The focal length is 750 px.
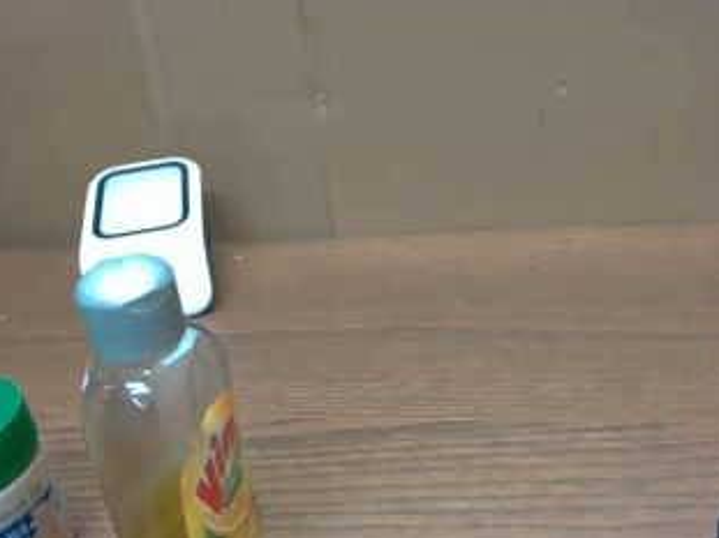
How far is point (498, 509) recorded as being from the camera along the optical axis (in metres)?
0.347

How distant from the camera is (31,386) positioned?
19.46 inches

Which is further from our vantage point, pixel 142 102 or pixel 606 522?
pixel 142 102

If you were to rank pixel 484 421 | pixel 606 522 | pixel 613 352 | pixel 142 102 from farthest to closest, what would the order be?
1. pixel 142 102
2. pixel 613 352
3. pixel 484 421
4. pixel 606 522

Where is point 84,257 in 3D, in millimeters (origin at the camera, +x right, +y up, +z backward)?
(-196, 8, -532)

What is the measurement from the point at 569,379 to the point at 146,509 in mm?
264

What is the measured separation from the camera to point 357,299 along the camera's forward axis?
55.0 centimetres

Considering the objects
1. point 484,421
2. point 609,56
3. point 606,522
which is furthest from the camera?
point 609,56

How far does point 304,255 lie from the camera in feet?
2.070

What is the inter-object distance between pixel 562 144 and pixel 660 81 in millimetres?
83

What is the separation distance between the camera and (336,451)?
0.398m

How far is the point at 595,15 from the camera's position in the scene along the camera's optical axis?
21.31 inches

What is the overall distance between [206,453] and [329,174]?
1.363 ft

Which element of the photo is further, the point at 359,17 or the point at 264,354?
the point at 359,17

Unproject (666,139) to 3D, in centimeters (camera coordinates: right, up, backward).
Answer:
(23.4, 9.9, -57.0)

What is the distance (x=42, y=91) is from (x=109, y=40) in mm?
86

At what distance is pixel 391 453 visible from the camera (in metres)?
0.390

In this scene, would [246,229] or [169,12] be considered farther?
[246,229]

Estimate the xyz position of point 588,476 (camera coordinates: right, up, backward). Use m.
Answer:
(0.109, -0.099, -0.358)

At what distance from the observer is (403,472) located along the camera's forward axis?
0.377 m

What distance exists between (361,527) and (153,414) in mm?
147

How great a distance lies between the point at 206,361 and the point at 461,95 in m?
0.396

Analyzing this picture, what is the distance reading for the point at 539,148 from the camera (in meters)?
0.593
